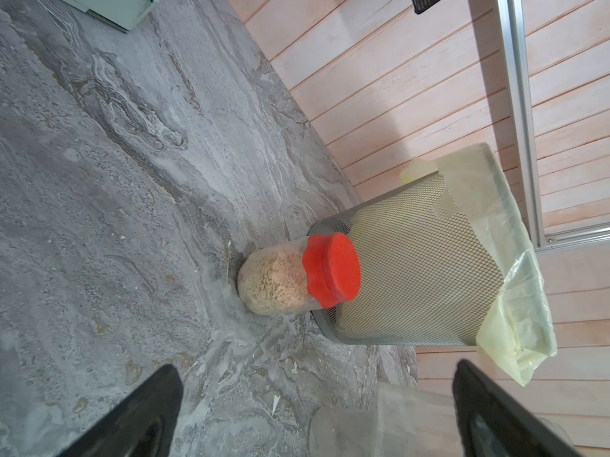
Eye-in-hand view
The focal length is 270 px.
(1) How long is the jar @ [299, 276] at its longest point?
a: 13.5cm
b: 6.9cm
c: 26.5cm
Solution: a
